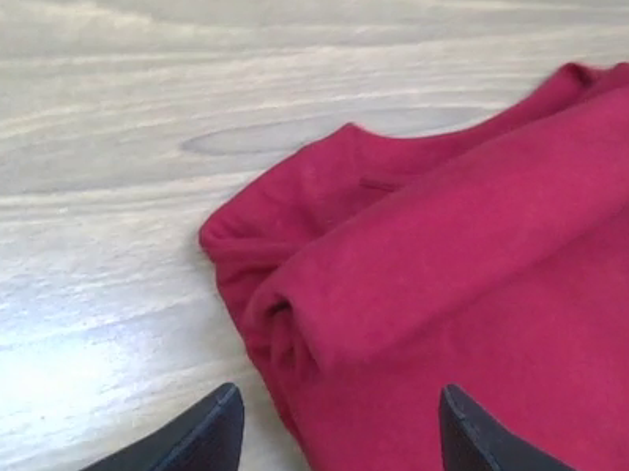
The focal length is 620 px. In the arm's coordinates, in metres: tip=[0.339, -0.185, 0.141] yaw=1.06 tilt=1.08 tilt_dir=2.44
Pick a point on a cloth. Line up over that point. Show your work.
Cloth: at (536, 259)
Going straight down, the gripper lands at: (254, 413)
Offset right in the image: about 0.106 m
Offset up in the image: about 0.063 m
Image right, in the arm's axes = (cos(yaw), sin(yaw)) = (cos(1.06), sin(1.06)) = (0.489, 0.872)
Image up, in the arm's axes = (-sin(yaw), cos(yaw)) = (-0.872, 0.489)
Move = offset right * image right + offset up * image up = 0.106 * (0.489, 0.872) + 0.063 * (-0.872, 0.489) = (-0.003, 0.123) m
Goal = tip + move = (0.339, -0.185) + (-0.003, 0.123) = (0.336, -0.062) m
Distance to move = sqrt((-0.003)^2 + 0.123^2) = 0.123 m
Lined up before moving (within 0.02 m)? 0.123 >= 0.02, so no
